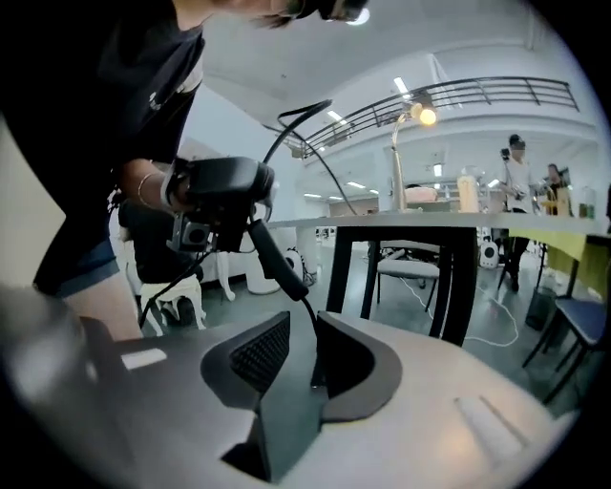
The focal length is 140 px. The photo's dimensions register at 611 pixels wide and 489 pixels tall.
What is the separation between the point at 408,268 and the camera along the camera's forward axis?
2.603ft

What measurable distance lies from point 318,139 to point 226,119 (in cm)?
358.9

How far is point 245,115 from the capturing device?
1650 millimetres

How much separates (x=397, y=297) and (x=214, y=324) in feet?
5.493

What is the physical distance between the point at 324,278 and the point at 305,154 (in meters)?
4.419

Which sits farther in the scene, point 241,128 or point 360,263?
point 360,263

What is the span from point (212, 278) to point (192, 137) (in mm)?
1697

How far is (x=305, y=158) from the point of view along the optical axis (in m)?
4.644

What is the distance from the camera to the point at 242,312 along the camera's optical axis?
1.143m

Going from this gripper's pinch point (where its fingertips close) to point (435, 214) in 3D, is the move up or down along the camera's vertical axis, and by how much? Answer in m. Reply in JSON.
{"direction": "up", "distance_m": 0.082}

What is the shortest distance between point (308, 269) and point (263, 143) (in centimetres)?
198.8

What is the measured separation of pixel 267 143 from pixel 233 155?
622 millimetres

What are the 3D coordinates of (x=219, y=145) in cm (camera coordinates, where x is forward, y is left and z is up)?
(148.1, 105.2, 120.6)

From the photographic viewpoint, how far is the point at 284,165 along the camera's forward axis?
7.239ft

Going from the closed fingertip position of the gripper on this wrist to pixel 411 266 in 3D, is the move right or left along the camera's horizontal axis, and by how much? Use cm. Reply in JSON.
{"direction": "right", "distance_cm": 74.7}

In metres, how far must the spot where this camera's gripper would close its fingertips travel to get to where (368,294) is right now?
0.772

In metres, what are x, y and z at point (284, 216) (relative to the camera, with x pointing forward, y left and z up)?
(2.258, 0.275, 0.391)

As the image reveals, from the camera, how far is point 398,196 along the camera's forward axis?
1.358 ft

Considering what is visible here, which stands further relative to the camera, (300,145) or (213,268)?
(300,145)

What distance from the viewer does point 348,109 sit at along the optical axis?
176.33 inches

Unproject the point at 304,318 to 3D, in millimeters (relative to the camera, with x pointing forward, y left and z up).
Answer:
(1102, -15, -639)

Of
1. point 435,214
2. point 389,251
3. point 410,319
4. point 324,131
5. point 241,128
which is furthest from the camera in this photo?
point 324,131

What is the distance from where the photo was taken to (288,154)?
7.355 ft

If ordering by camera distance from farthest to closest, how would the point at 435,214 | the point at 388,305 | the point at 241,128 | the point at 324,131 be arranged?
the point at 324,131 → the point at 241,128 → the point at 388,305 → the point at 435,214

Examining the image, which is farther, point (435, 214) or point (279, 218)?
point (279, 218)

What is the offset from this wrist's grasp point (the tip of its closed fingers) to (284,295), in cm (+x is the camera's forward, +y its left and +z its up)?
(135.7, 18.6, -52.6)

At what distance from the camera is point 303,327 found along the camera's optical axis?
998mm
